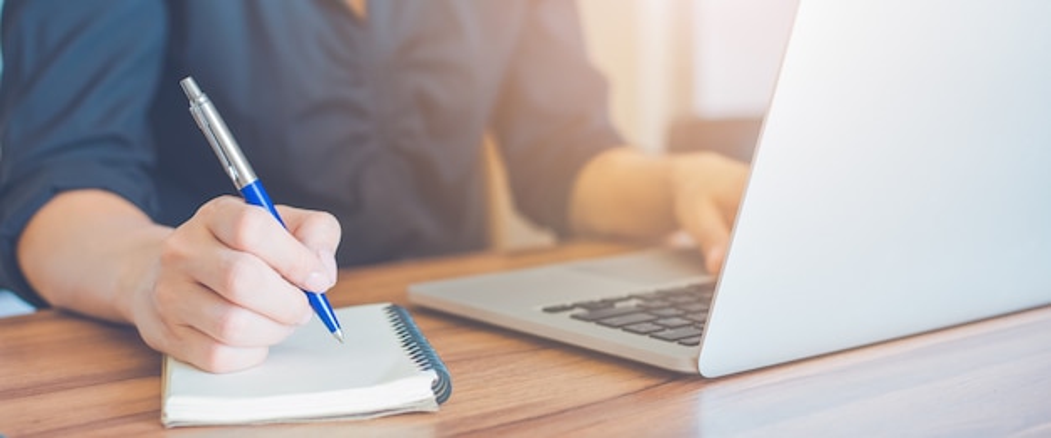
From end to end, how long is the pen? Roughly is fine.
5 inches
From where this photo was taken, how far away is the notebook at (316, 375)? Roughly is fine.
24 inches
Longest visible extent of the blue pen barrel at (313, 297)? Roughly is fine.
3 inches
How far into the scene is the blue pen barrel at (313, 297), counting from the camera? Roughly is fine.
25 inches
